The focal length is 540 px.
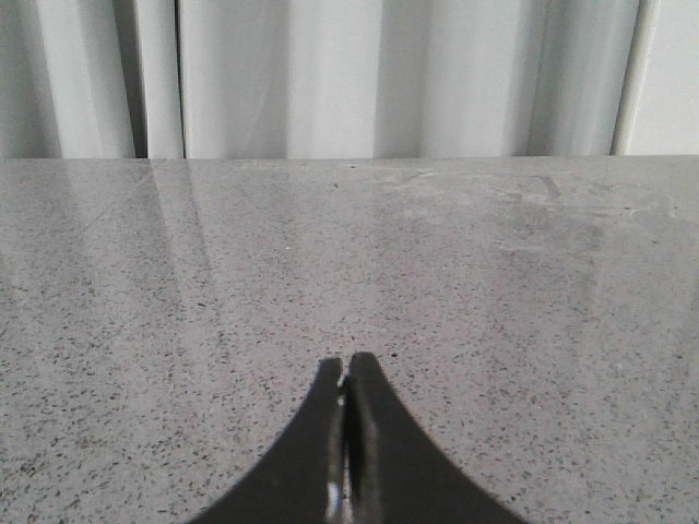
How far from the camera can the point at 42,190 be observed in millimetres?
539

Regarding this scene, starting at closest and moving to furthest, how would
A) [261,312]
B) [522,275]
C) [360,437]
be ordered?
1. [360,437]
2. [261,312]
3. [522,275]

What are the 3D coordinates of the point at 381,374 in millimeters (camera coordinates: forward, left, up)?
(104, -7, -24)

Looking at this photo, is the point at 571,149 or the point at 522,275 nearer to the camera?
the point at 522,275

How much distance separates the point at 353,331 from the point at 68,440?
0.148 m

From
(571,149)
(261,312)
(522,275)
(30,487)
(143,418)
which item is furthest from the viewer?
(571,149)

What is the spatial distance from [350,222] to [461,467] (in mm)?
275

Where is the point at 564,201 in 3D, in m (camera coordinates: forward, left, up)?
(0.517, -0.208, 0.046)

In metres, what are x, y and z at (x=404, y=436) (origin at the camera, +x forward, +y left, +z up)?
(0.081, -0.009, -0.028)

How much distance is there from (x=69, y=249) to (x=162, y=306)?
0.419 feet

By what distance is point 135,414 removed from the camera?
9.59 inches

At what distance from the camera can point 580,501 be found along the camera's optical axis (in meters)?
0.201

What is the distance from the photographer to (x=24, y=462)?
0.218m

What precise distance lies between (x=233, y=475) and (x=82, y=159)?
551mm

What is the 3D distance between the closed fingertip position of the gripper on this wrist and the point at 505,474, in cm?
12.7

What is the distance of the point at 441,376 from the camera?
0.883 ft

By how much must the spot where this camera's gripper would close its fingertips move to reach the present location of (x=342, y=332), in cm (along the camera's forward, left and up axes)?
(18.9, 0.5, -1.5)

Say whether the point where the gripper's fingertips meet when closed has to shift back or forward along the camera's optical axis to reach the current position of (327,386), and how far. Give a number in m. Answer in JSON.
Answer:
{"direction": "back", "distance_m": 0.019}

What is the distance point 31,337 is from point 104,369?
0.059m

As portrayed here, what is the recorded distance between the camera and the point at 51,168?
2.012 feet

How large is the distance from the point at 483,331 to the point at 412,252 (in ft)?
0.370

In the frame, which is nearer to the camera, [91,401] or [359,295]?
[91,401]

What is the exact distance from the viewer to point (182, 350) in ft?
0.945

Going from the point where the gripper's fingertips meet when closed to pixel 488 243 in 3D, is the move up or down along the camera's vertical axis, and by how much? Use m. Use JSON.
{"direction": "up", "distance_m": 0.036}

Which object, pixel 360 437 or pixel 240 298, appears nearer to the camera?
pixel 360 437

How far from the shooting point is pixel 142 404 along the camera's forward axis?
0.250 meters

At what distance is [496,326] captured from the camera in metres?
0.311
